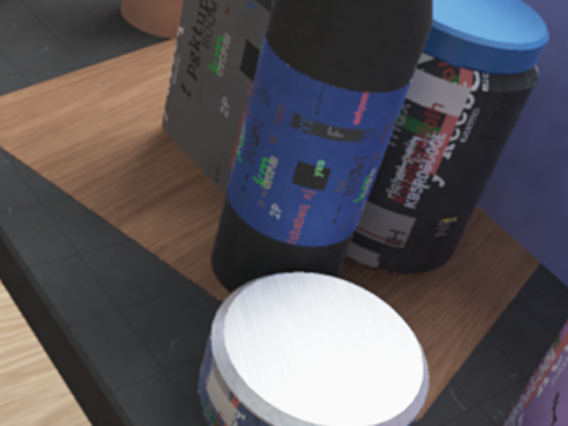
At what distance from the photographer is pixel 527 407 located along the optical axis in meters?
0.314

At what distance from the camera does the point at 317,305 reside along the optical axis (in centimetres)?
32.2

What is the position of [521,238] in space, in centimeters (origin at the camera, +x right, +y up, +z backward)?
(13.3, -1.4, -45.2)

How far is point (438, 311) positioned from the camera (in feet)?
1.284

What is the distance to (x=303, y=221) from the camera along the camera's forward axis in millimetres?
333

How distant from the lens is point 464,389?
1.163 ft

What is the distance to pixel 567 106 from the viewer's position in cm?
41.4

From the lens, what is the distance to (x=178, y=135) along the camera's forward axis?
44.6 cm

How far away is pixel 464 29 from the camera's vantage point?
0.330m

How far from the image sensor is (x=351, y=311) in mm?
324

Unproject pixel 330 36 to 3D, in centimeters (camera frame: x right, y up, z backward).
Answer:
(1.6, 6.2, -28.6)
